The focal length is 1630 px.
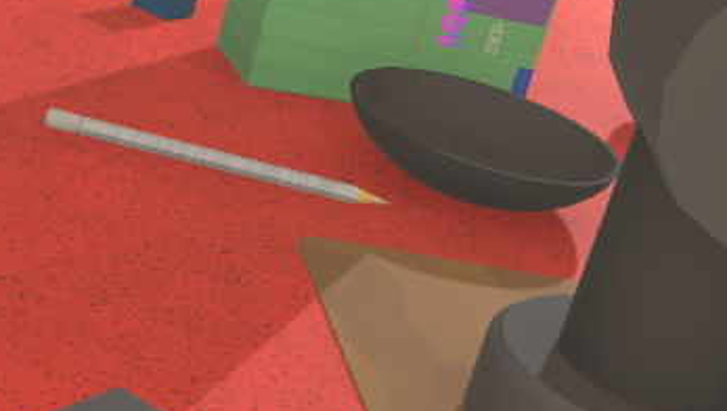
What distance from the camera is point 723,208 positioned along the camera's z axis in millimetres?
460

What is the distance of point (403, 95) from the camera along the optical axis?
0.797m

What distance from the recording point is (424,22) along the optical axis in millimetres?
821

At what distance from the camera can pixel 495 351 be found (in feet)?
1.697

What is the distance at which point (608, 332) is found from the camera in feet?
1.649
